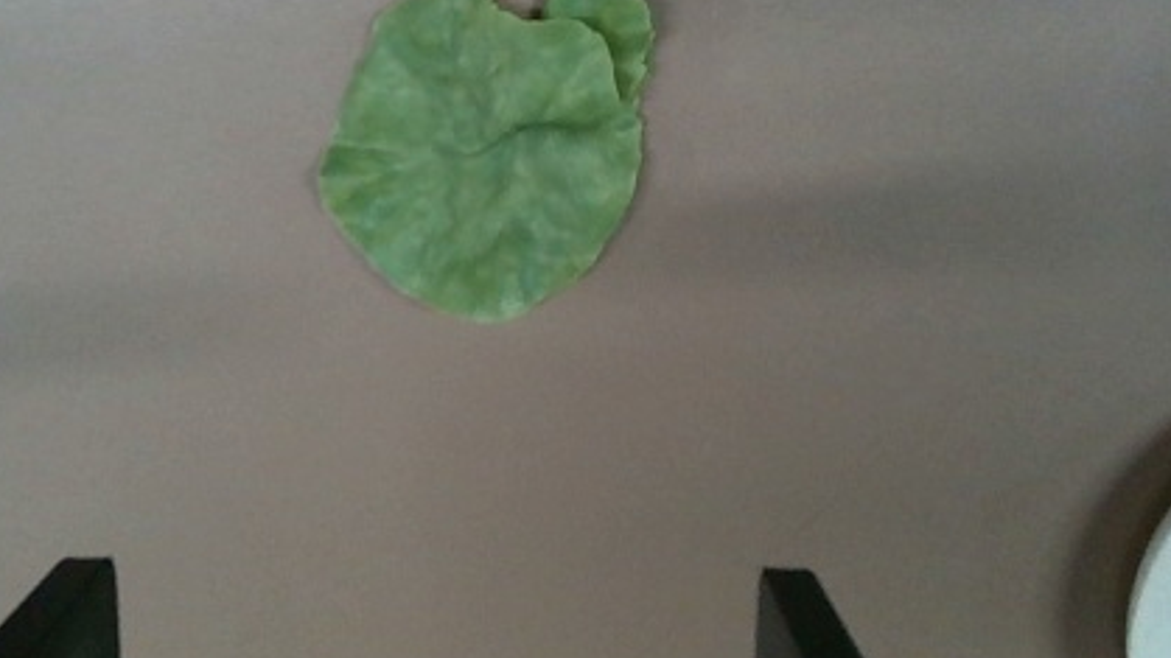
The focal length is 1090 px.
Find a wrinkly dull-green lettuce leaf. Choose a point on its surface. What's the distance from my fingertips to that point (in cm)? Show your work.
Where the fingertips would meet: at (439, 621), depth ≈ 16.4 cm
Wrinkly dull-green lettuce leaf: at (483, 158), depth ≈ 37.0 cm
Forward = object depth - fingertip depth = 37.0 - 16.4 = 20.6 cm
Right of the fingertips ≈ 0.2 cm
Down from the fingertips ≈ -8.0 cm
Distance = √(forward² + right² + down²) = √(20.6² + 0.2² + (-8.0)²) = 22.1 cm
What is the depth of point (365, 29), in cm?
36.6
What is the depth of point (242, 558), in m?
0.416
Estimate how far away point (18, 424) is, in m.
0.402
